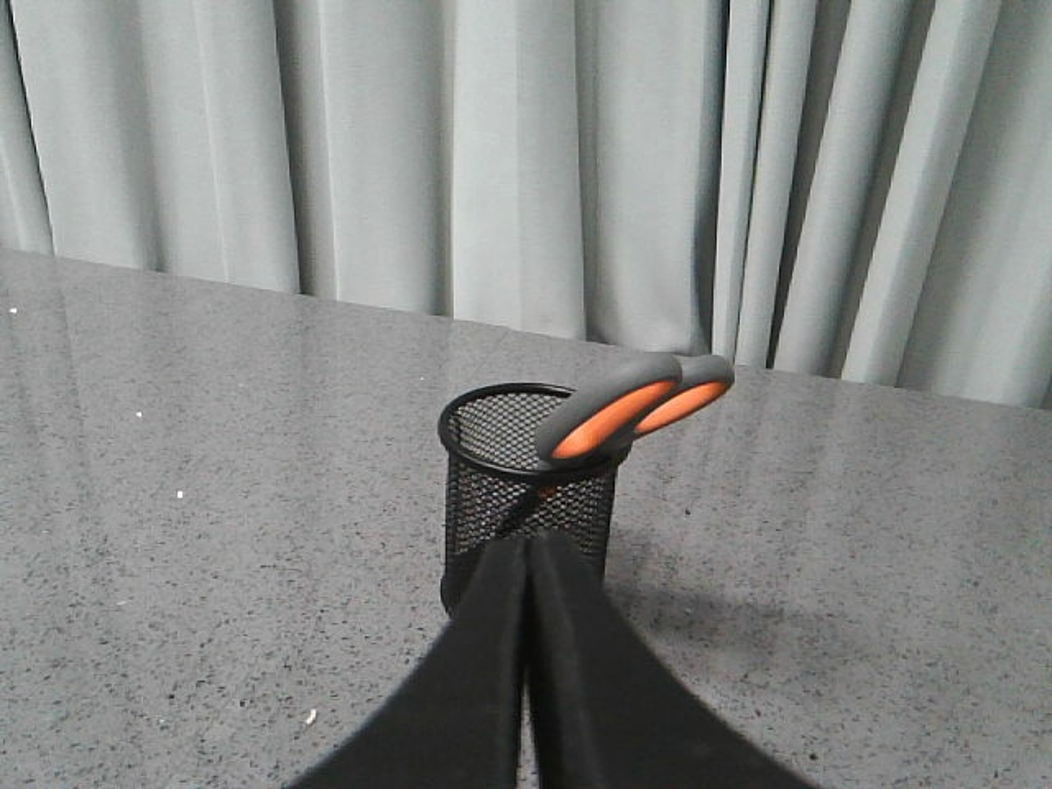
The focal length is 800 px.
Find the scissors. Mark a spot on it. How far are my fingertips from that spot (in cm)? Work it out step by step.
Where the fingertips would meet: pixel (537, 595), depth: about 11.7 cm
Scissors: pixel (655, 390), depth: about 29.1 cm
Ahead = object depth - fingertip depth = 29.1 - 11.7 = 17.4 cm
Right of the fingertips: about 4.4 cm
Down from the fingertips: about -2.7 cm
Total distance = sqrt(ahead^2 + right^2 + down^2) = sqrt(17.4^2 + 4.4^2 + (-2.7)^2) = 18.1 cm
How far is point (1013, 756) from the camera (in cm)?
33.8
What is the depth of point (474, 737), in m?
0.067
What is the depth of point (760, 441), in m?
0.583
